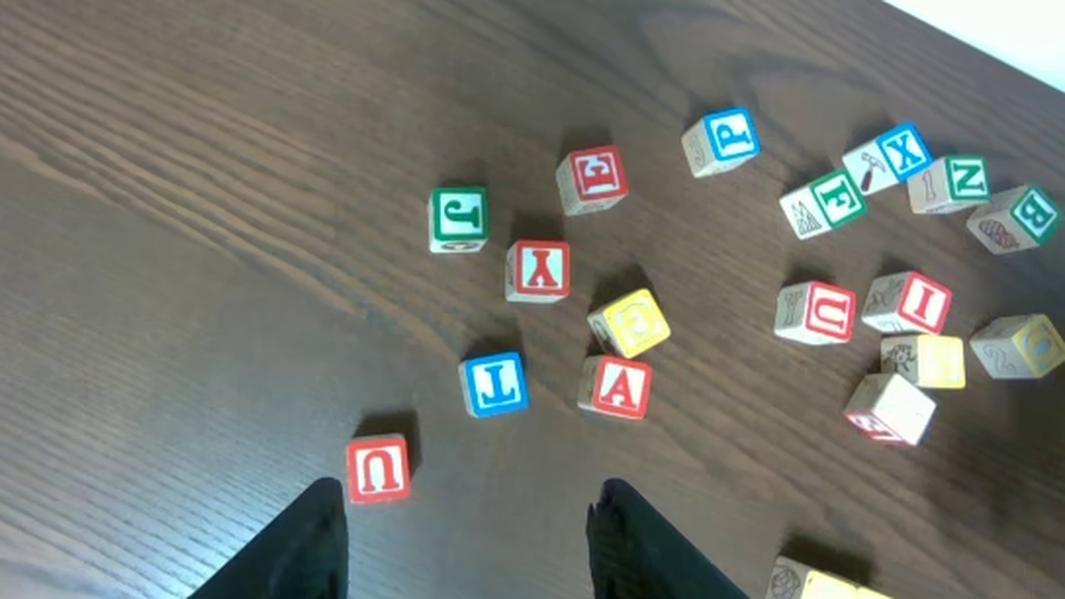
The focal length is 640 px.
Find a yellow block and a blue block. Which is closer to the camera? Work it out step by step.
Yellow block: at (1044, 351), depth ≈ 38.1 cm
Blue block: at (492, 374), depth ≈ 33.8 cm
Comparison: 33.8 < 38.1
Answer: blue block
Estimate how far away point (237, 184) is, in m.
0.37
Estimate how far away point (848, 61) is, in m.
0.43
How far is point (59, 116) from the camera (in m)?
0.36
